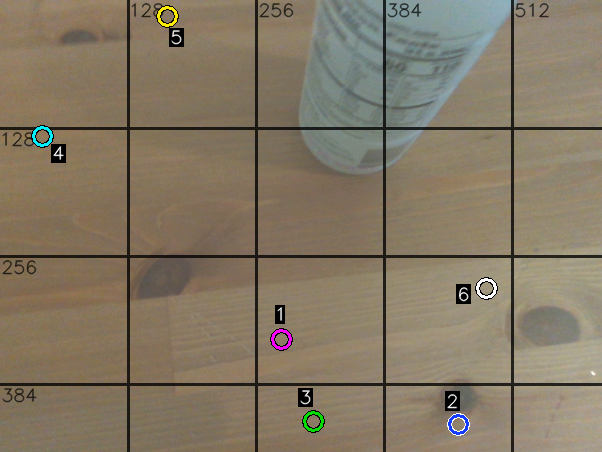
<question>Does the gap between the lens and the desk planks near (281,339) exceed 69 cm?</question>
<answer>no</answer>
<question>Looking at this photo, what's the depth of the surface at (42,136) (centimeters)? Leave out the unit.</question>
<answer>29.3</answer>
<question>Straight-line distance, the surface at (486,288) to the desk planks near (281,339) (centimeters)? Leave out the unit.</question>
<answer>10.9</answer>
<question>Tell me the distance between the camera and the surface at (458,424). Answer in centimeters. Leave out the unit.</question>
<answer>27.9</answer>
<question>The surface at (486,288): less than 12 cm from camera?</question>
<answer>no</answer>
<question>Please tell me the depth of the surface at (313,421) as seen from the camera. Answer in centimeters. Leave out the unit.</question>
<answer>27.4</answer>
